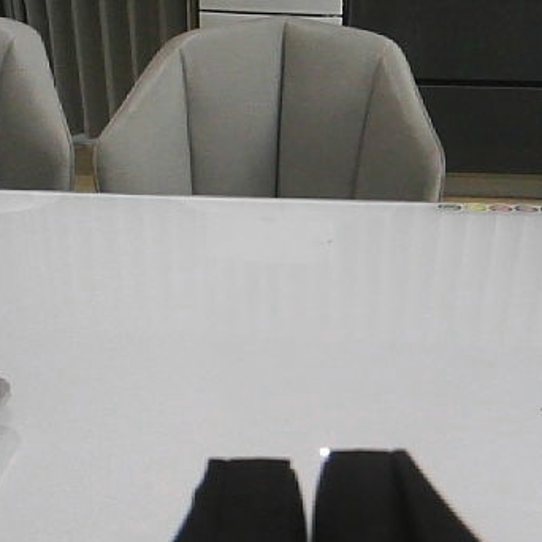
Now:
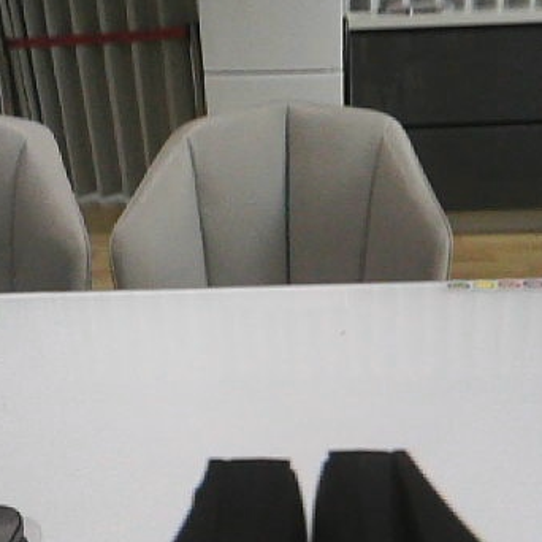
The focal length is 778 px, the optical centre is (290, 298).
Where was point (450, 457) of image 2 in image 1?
[433, 351]
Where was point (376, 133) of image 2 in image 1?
[375, 55]
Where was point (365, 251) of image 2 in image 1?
[356, 177]
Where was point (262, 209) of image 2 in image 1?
[253, 129]
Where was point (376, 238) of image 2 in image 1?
[368, 163]
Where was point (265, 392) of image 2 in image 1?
[247, 287]
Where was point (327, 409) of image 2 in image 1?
[310, 305]
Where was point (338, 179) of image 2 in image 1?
[332, 101]
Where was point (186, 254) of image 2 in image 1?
[172, 169]
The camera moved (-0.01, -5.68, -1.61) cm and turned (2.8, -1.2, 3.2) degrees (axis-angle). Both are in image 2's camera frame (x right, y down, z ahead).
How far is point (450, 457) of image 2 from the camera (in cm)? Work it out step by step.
In image 1: (433, 351)
Lens distortion: small
Corrected for the turn = (433, 351) rotated by (-2.8, 1.2, -3.2) degrees = (454, 381)
Disparity in y = 381 - 457 = -76 px
Pixels from centre = 381 - 298 = 83 px
Depth = (focal length * move down - pixels from centre * move ahead) / disparity = (778 * (-5.68) - 83 * (-1.61)) / (-76) = (-4419.04 - (-133.63)) / (-76) = -4285.41 / (-76) = 56.4 cm
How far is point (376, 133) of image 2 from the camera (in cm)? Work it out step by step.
In image 1: (375, 55)
Lens distortion: small
Corrected for the turn = (375, 55) rotated by (-2.8, 1.2, -3.2) degrees = (378, 91)
Disparity in y = 91 - 133 = -42 px
Pixels from centre = 91 - 298 = -207 px
Depth = (focal length * move down - pixels from centre * move ahead) / disparity = (778 * (-5.68) - (-207) * (-1.61)) / (-42) = (-4419.04 - 333.27) / (-42) = -4752.31 / (-42) = 113.2 cm
